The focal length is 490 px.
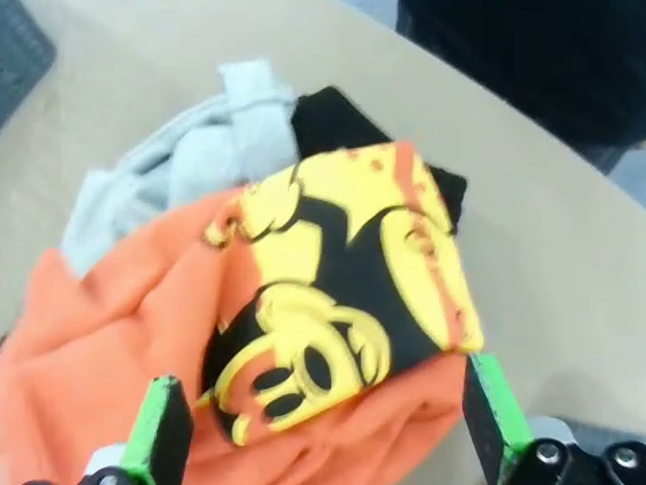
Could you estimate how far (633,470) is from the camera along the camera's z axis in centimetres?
7.9

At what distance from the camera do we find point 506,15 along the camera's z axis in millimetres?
357

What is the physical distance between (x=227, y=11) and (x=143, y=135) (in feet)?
0.38

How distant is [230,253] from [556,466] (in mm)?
160

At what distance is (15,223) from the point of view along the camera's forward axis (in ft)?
1.06

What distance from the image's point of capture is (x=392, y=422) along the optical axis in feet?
0.67

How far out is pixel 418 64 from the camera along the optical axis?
33.3 centimetres

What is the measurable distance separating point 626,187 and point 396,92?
3.820ft

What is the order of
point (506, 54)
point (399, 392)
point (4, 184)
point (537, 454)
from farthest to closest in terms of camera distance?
point (506, 54) → point (4, 184) → point (399, 392) → point (537, 454)

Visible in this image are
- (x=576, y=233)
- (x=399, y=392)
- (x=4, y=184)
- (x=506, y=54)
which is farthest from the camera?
(x=506, y=54)

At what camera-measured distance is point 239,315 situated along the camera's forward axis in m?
0.21

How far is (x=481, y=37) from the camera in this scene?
402mm

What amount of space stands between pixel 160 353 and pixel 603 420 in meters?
0.29

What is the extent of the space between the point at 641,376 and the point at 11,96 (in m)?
0.52

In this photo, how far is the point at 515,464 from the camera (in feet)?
0.32

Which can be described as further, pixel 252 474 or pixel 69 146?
pixel 69 146

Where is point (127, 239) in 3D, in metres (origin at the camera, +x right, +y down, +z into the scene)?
(-0.095, -0.002, 0.226)

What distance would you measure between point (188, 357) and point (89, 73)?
0.27 metres

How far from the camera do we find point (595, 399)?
288 mm

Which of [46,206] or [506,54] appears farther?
[506,54]

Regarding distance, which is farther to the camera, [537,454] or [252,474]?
[252,474]

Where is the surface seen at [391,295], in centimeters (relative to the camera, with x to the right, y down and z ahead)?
(2.6, 2.0, 18.6)

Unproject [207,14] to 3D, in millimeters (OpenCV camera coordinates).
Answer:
(-91, -176, 347)
